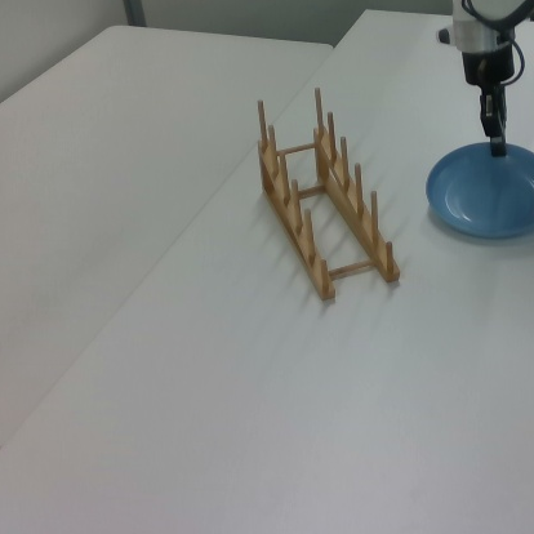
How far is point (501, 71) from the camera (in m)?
1.189
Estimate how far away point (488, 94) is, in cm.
120.5
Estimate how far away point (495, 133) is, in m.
1.235
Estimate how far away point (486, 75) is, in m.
1.191
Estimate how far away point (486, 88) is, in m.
1.200
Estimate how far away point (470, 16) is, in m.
1.153
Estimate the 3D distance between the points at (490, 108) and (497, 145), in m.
0.083
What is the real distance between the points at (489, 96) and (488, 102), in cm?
1.0
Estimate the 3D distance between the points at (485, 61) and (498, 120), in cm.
9.4
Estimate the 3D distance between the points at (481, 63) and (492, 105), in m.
0.065
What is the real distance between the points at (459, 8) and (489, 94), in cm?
13.9
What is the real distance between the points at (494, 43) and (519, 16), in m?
0.134
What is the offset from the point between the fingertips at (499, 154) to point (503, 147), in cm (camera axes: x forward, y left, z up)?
-1.6, -0.3, 0.9
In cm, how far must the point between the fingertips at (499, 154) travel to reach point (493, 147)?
1.9
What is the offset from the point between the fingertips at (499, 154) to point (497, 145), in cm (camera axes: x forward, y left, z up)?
-2.2, 0.9, 1.2
